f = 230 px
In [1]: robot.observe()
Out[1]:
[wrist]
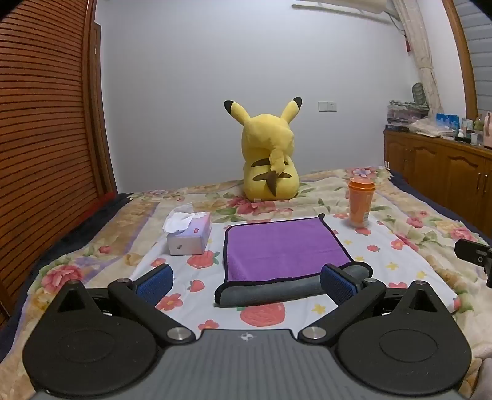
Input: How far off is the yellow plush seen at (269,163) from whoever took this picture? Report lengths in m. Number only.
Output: 0.886
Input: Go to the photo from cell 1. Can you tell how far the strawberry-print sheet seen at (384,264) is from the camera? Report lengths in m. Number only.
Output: 0.436
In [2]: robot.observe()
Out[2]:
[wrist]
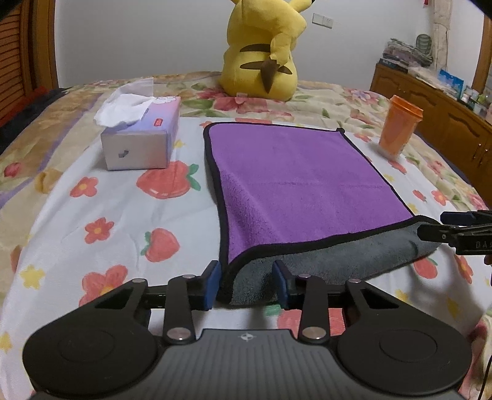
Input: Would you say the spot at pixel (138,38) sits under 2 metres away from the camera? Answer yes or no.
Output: Yes
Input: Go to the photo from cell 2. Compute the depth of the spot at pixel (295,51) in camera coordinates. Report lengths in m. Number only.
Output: 1.340
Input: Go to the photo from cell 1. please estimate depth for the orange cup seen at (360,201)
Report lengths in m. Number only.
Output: 0.585
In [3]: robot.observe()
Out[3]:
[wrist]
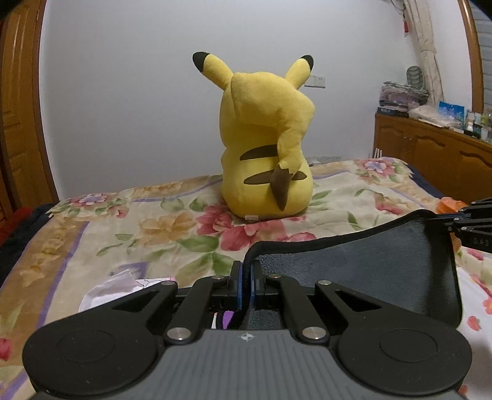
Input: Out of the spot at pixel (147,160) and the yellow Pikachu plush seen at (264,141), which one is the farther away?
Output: spot at pixel (147,160)
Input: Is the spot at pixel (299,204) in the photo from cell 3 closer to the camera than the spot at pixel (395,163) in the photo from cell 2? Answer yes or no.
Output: No
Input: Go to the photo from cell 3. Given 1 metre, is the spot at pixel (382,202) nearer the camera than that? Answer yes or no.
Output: Yes
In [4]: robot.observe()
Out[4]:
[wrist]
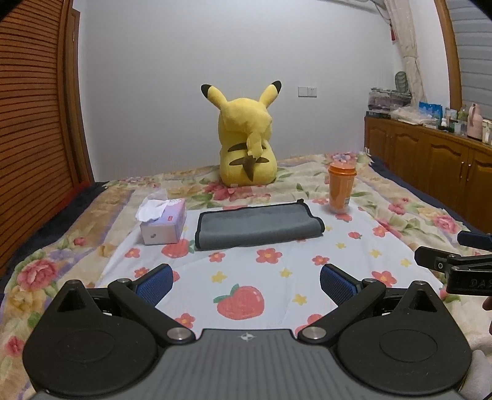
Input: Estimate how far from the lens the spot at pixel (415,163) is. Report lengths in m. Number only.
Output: 1.293
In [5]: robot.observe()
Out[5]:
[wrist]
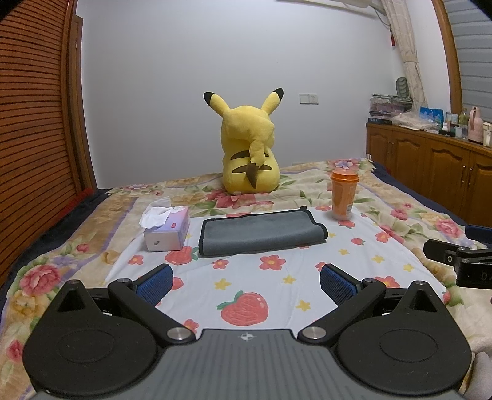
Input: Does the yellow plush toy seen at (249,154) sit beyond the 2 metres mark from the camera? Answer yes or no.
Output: No
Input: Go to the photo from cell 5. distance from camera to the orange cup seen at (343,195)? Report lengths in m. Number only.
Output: 0.588
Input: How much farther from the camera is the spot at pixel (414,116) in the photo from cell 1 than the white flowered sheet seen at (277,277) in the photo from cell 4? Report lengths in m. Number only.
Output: 1.017
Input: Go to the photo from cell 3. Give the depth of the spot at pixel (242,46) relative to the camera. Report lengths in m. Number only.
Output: 1.174
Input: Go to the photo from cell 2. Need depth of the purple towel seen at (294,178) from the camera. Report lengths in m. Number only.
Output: 0.294
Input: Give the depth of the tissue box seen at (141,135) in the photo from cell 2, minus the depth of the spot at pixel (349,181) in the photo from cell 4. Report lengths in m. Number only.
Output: -0.330
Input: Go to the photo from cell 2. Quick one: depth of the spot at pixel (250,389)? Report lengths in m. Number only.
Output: 0.039
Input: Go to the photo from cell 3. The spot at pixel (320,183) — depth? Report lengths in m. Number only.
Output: 0.736
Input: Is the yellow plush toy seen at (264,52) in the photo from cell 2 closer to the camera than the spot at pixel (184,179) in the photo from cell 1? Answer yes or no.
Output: Yes
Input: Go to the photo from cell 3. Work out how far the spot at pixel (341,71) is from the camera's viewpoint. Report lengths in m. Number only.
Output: 1.353
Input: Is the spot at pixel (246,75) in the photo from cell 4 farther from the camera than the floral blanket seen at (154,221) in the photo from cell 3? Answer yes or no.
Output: Yes
